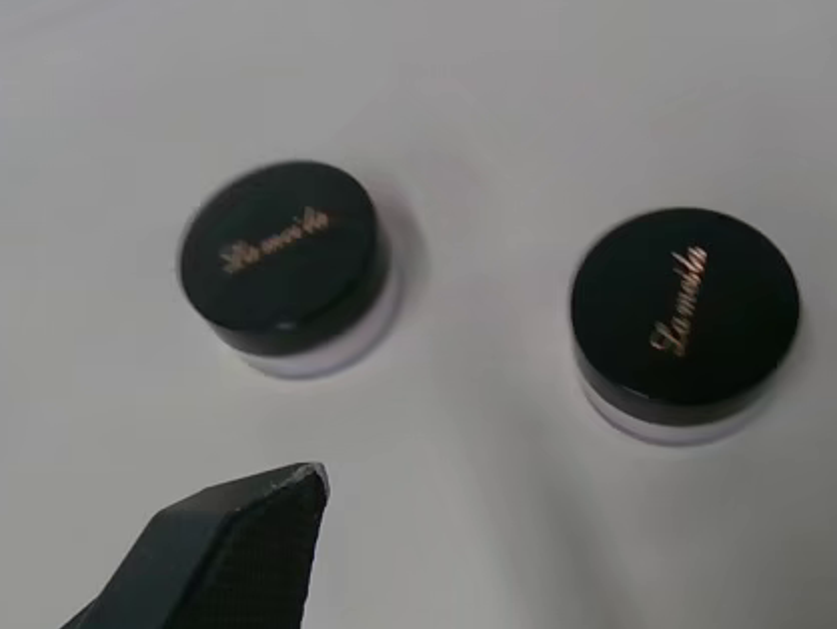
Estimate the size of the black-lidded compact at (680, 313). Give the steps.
Physical size ≈ 5.6 cm
Endpoints: (607, 419), (744, 222)
Apparent size = sqrt((744 - 607)^2 + (419 - 222)^2) = 240 px
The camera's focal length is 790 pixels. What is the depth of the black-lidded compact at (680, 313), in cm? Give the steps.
Distance from the camera = focal length * physical size / apparent size = 790 * 5.6 / 240 = 18.4 cm
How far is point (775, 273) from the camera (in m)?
0.180
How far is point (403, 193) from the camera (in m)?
0.237
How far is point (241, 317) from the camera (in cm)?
19.6
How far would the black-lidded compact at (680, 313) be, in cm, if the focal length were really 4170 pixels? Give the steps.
Distance from the camera = focal length * physical size / apparent size = 4170 * 5.6 / 240 = 97.3 cm
